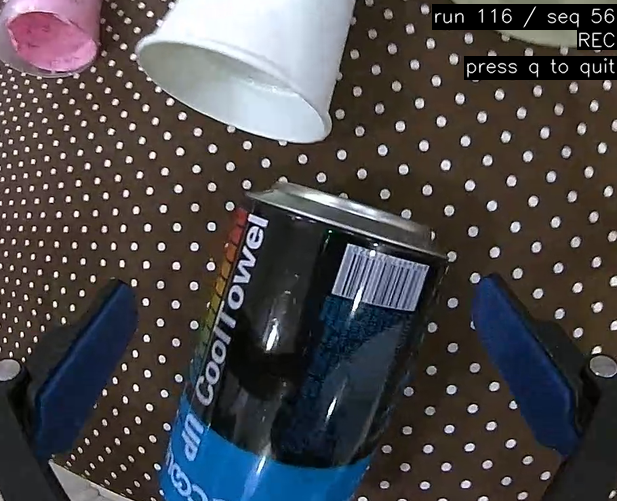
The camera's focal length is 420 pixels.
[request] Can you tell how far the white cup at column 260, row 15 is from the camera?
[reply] around 0.113 meters
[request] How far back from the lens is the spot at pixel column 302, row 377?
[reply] around 0.103 meters
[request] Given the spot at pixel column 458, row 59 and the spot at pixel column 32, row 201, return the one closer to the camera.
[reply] the spot at pixel column 458, row 59
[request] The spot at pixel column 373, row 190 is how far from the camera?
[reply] around 0.165 meters
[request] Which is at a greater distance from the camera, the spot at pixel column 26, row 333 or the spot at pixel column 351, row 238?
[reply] the spot at pixel column 26, row 333
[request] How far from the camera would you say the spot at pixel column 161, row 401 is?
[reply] around 0.191 meters
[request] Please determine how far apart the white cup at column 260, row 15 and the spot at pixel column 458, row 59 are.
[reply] around 0.089 meters
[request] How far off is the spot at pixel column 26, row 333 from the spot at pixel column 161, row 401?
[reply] around 0.117 meters
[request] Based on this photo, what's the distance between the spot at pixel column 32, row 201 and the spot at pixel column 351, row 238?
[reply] around 0.226 meters
